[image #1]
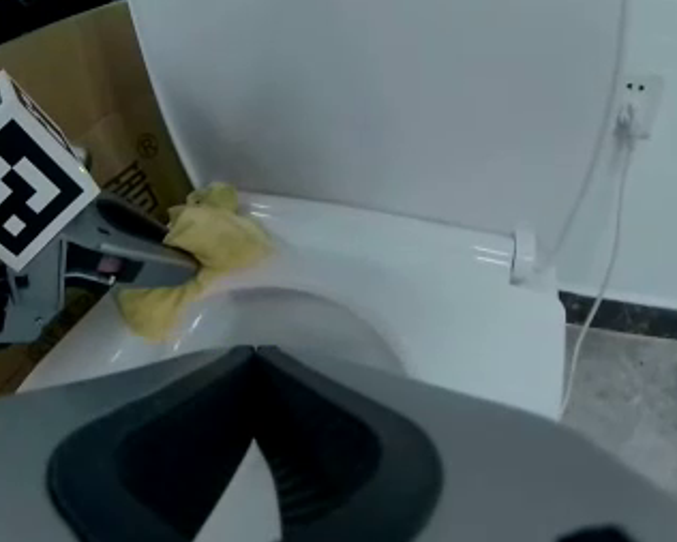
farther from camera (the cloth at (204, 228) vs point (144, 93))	Point (144, 93).
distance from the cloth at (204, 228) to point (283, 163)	8.7 centimeters.
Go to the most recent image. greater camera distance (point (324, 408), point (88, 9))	Point (88, 9).
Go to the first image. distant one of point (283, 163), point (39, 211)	Point (283, 163).
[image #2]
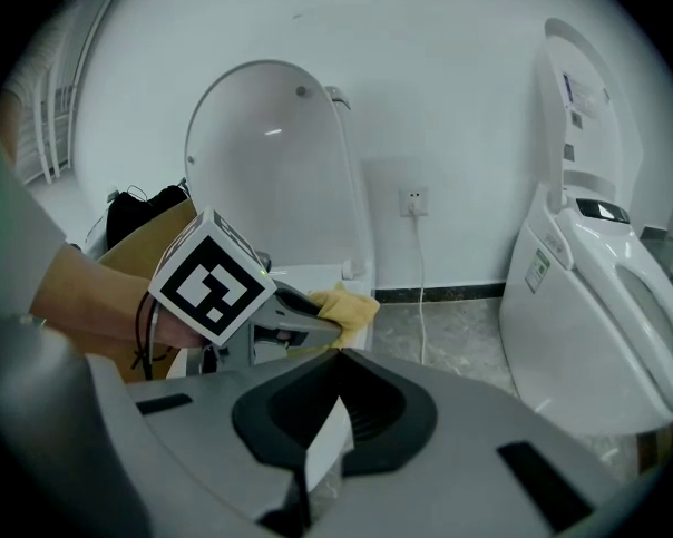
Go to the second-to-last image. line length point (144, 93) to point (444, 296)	39.6 centimeters.
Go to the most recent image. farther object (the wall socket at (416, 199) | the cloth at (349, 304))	The wall socket.
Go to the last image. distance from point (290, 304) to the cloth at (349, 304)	7.3 centimeters.
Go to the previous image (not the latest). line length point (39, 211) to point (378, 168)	21.6 centimeters.
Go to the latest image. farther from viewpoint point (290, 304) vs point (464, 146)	Point (464, 146).
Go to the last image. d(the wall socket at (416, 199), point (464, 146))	20.2 centimeters.
